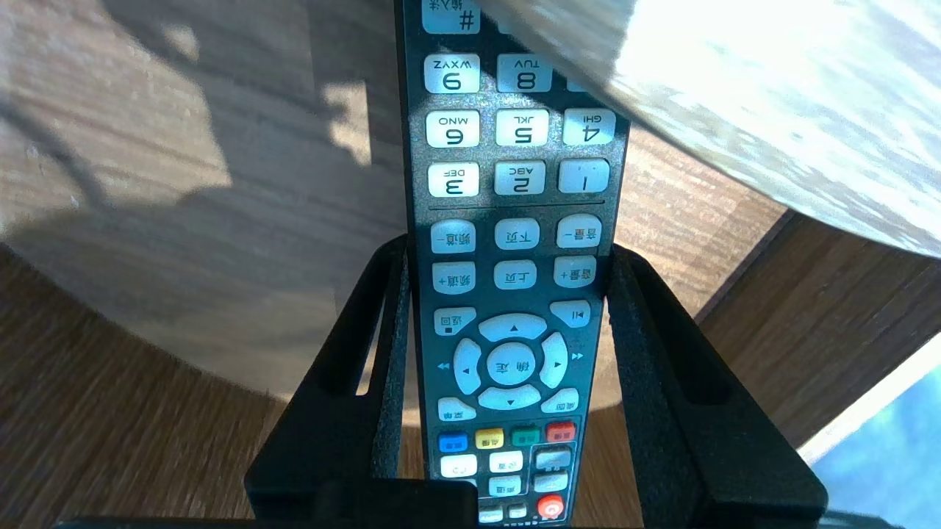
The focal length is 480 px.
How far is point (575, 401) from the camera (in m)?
0.137
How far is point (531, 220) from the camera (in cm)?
11.5
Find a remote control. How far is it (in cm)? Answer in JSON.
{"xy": [514, 140], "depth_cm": 10.8}
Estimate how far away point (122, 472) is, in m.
0.139
